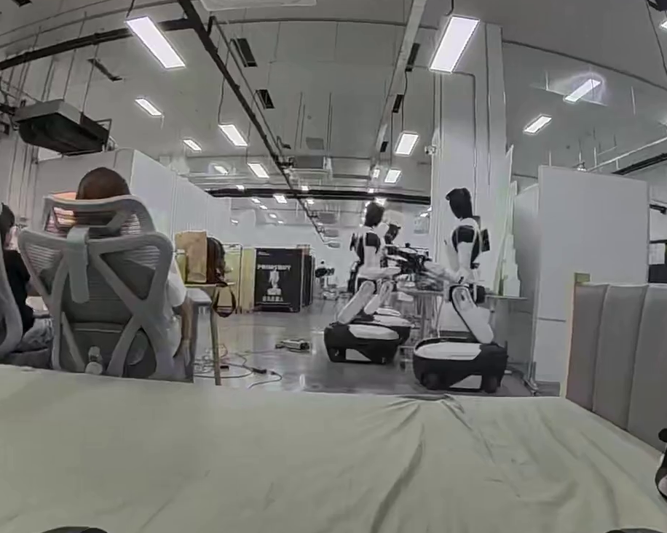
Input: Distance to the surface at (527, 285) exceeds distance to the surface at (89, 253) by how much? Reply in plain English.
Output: With the surface at (89, 253) set to zero depth, the surface at (527, 285) sits at 210.1cm.
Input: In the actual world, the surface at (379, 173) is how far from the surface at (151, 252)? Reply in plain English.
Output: Measured point to point, the surface at (379, 173) and the surface at (151, 252) are 716.5cm apart.
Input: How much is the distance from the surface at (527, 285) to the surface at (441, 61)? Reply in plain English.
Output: A string stretched from the surface at (527, 285) to the surface at (441, 61) would measure 286.4cm.
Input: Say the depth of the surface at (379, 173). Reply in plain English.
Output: In camera coordinates, the surface at (379, 173) has a depth of 792.8cm.
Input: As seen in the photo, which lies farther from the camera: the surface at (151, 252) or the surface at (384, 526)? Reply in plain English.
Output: Given the surface at (151, 252) and the surface at (384, 526), the farther one from the lens is the surface at (151, 252).
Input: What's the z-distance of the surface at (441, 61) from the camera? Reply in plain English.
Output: The camera is separated from the surface at (441, 61) by 439.2cm.
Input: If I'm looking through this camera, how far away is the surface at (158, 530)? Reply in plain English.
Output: The surface at (158, 530) appears at a camera distance of 40.6cm.
